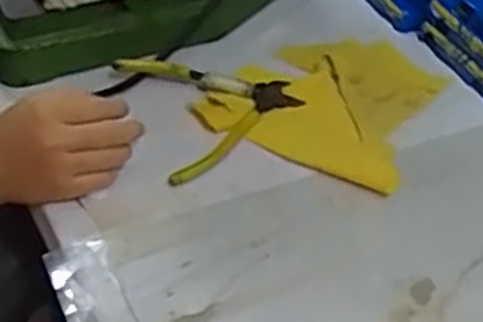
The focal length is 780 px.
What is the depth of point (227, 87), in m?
0.61
